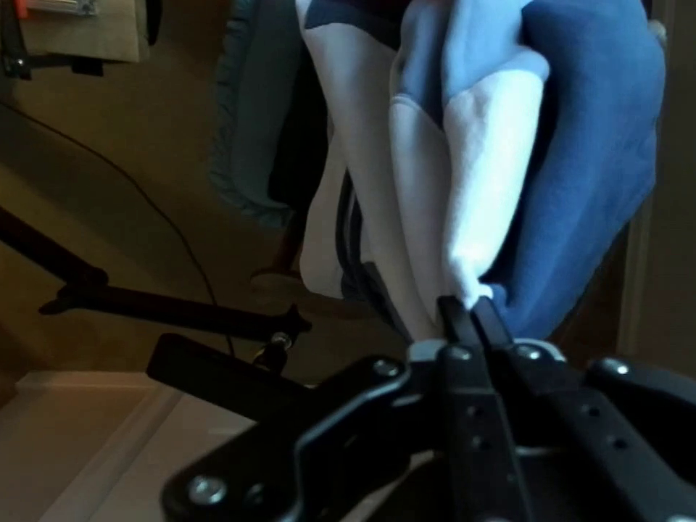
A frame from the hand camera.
> does point (69, 406) sit closer to the lens than point (477, 481) does
Nope.
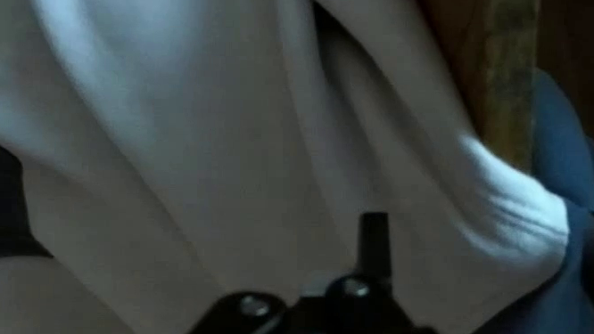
> does point (86, 240) sit closer to the lens than point (361, 3) does
Nope.
